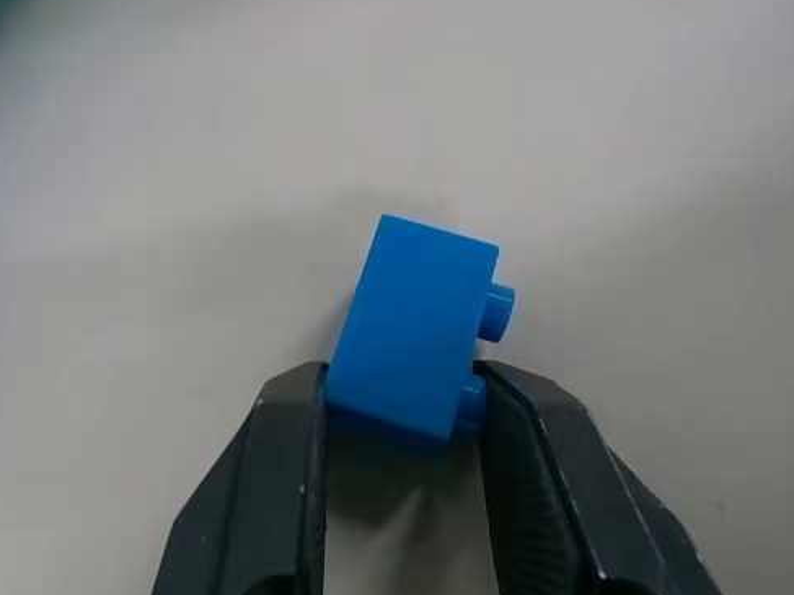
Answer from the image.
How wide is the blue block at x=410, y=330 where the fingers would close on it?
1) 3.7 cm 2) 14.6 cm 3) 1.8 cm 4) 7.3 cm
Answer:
3)
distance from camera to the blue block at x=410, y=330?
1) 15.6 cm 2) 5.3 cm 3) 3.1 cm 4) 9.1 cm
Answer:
4)
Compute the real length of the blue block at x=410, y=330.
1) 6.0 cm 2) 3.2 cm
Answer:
2)
